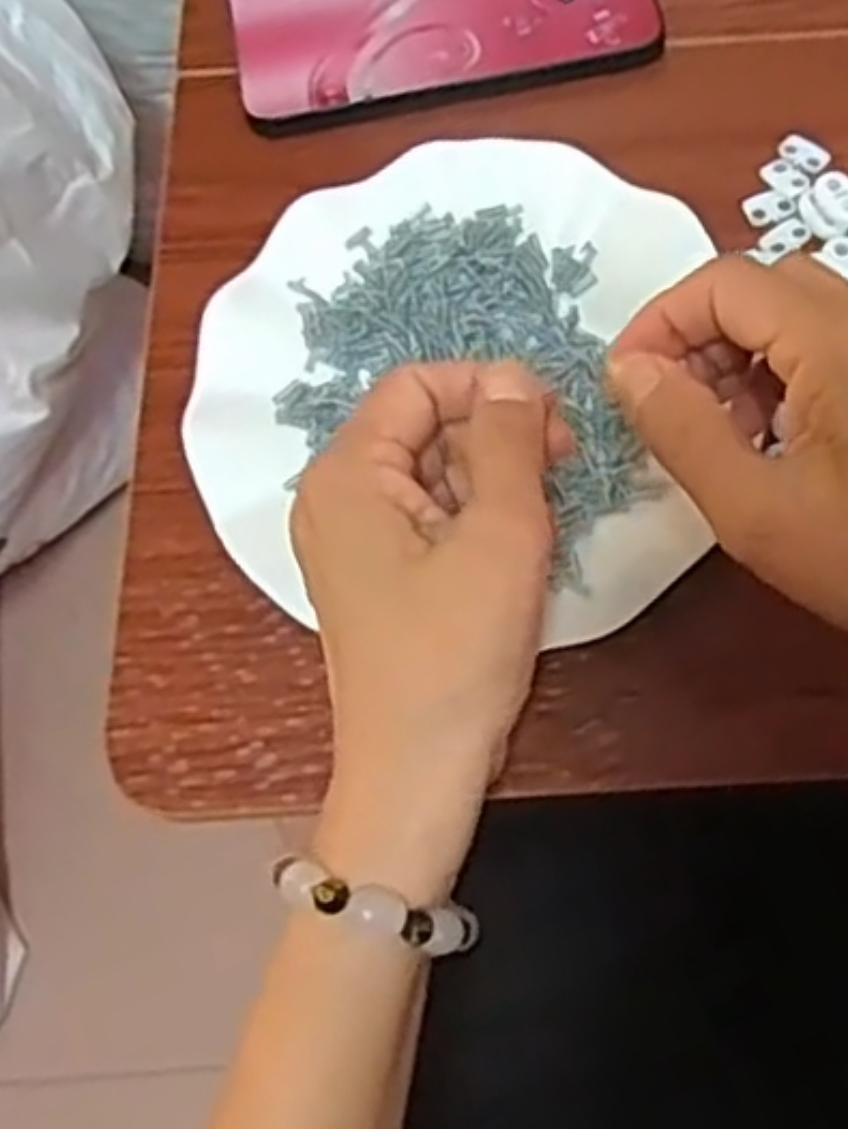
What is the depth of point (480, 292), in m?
0.414
